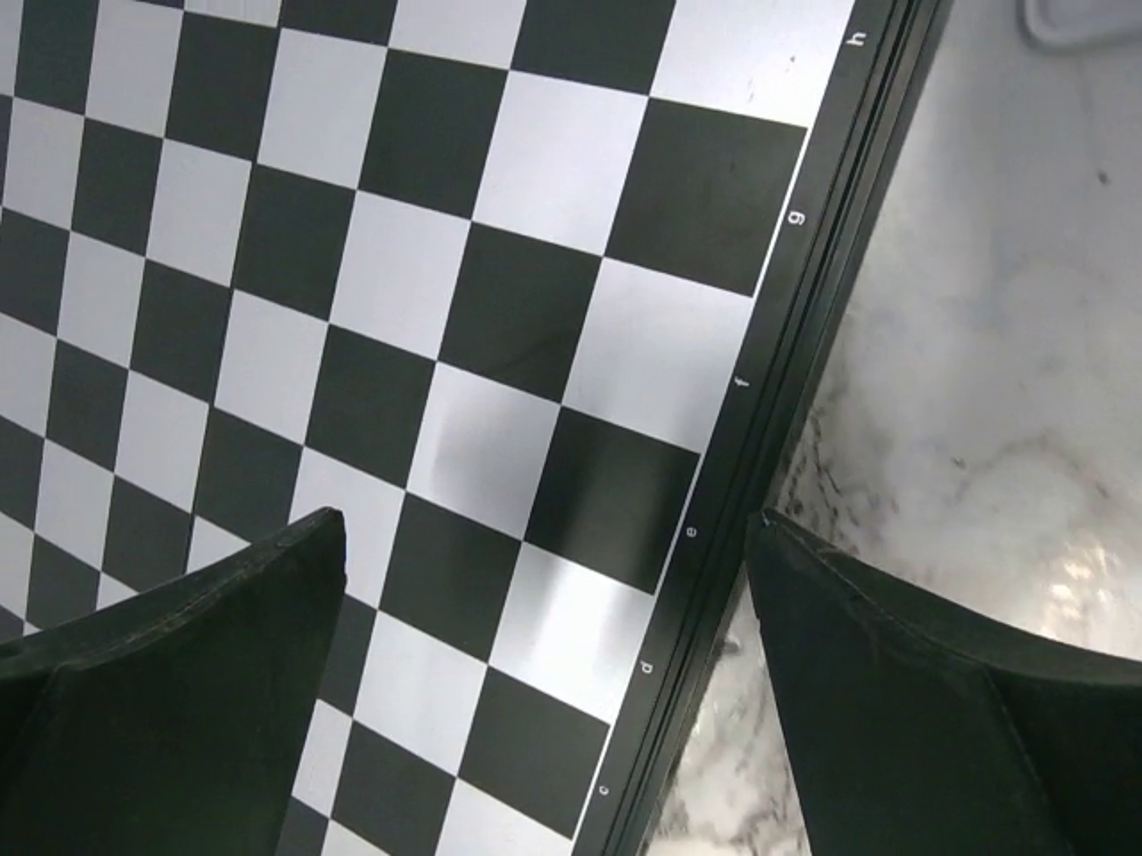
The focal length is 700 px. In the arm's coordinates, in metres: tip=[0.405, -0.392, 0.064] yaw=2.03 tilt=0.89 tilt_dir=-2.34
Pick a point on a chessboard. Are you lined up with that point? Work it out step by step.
Chessboard: at (357, 357)
Going straight down, the gripper lands at: (597, 504)
Gap right in the picture ≈ -0.069 m
Gap up in the picture ≈ 0.039 m
Picture right, in the arm's axes = (cos(yaw), sin(yaw)) = (cos(2.03), sin(2.03)) = (-0.443, 0.896)
Picture up, in the arm's axes = (-sin(yaw), cos(yaw)) = (-0.896, -0.443)
Move = gap right · picture right + gap up · picture up = -0.069 · (-0.443, 0.896) + 0.039 · (-0.896, -0.443) = (-0.004, -0.079) m
Target = tip + move = (0.405, -0.392) + (-0.004, -0.079) = (0.401, -0.471) m
Length of the move = √((-0.004)² + (-0.079)²) = 0.079 m
Lined up (within 0.02 m)? 0.079 ≥ 0.02, so no
